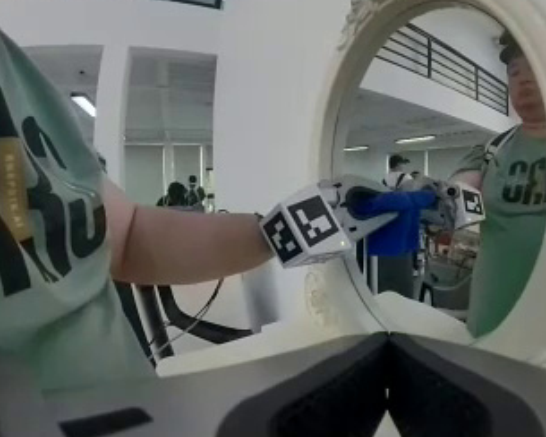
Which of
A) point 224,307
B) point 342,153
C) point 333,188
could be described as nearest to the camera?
point 333,188

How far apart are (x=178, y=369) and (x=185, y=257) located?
525mm

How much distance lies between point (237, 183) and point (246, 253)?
1124 mm

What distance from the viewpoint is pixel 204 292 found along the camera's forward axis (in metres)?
0.981

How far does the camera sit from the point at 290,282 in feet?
2.939

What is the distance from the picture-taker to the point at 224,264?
39.1 centimetres

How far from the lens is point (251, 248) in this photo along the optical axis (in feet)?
1.262

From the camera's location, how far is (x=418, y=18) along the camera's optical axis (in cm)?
32.4

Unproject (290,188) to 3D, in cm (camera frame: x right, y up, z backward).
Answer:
(5.0, 8.6, -81.0)

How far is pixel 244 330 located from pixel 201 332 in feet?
0.566

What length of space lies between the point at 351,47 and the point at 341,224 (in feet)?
1.101

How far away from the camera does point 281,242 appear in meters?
0.327

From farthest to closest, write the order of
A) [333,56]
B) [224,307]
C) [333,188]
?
[224,307], [333,56], [333,188]

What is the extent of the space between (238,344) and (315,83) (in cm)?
73.4

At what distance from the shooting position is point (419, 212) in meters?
0.369

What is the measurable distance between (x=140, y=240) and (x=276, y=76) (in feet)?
2.375

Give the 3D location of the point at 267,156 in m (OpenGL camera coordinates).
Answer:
(-0.025, 0.219, -0.989)

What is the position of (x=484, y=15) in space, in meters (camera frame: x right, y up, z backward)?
(0.233, 0.258, -0.209)

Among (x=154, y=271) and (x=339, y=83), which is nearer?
(x=154, y=271)

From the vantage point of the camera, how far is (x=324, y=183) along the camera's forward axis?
36.4 cm

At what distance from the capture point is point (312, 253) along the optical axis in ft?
0.974

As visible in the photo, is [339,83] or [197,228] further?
[339,83]

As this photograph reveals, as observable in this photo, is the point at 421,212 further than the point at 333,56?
No
